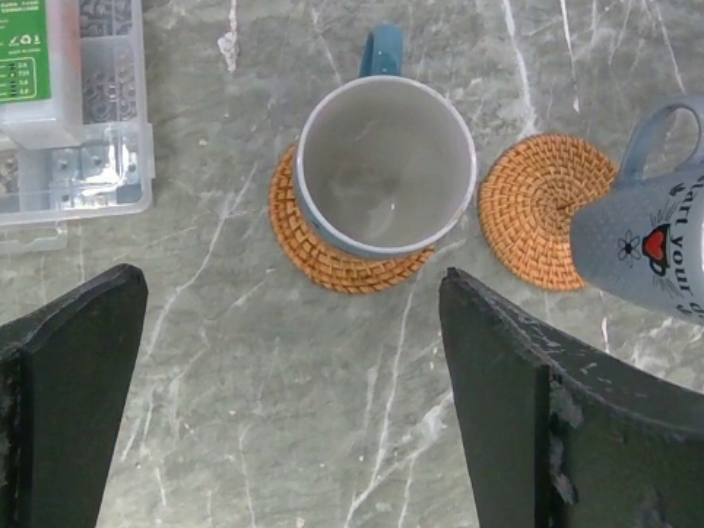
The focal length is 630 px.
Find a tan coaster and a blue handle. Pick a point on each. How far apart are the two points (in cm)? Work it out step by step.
Tan coaster: pixel (551, 176), depth ~ 39.8 cm
Blue handle: pixel (383, 46), depth ~ 31.2 cm
Gap in the image plane ~ 13.0 cm
Depth gap = 39.8 - 31.2 = 8.6 cm
Straight-line distance = sqrt(gap in the image plane**2 + depth gap**2) = sqrt(13.0**2 + 8.6**2) = 15.6 cm
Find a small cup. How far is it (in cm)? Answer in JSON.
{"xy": [679, 253], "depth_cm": 24.3}
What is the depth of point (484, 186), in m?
0.395
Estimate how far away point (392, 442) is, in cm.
36.6
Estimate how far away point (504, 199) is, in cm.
39.3
